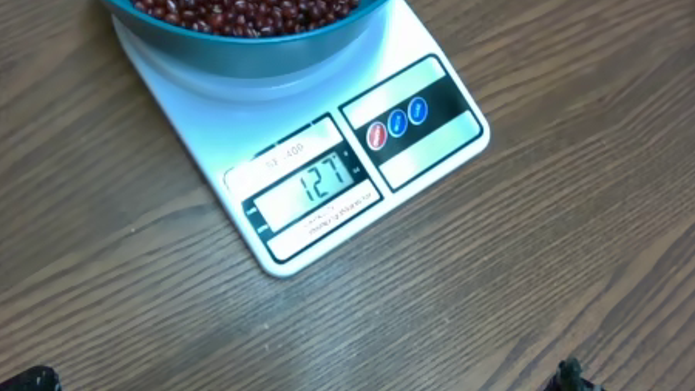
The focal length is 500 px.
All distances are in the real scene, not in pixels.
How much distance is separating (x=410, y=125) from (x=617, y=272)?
149 millimetres

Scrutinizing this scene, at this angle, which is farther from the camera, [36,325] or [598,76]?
[598,76]

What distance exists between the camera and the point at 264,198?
257mm

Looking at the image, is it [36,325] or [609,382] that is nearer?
[36,325]

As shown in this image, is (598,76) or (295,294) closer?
(295,294)

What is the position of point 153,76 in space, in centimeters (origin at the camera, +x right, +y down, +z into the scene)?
(-10.2, -6.3, 26.0)

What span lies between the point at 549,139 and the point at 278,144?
16.8 centimetres

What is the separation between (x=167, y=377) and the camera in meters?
0.24

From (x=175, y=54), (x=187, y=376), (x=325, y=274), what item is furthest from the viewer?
(x=325, y=274)

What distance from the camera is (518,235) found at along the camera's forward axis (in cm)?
29.7

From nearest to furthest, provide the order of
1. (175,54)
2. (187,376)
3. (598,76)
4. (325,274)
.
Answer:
(175,54) < (187,376) < (325,274) < (598,76)

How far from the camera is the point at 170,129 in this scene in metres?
0.28

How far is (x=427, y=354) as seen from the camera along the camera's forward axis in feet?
0.88

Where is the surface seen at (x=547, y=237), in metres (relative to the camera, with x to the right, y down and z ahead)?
(0.116, 0.025, 0.300)

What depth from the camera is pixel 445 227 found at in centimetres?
29.0

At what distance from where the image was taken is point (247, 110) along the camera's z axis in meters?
0.26

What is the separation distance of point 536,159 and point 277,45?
18.9 centimetres

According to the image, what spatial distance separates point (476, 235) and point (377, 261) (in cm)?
6.0

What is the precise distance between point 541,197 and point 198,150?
0.20 meters

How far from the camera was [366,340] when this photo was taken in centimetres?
26.5

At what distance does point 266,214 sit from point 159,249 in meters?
0.06

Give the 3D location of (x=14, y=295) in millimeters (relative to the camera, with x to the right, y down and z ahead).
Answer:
(-169, 51, 240)

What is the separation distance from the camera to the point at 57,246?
25.0 cm
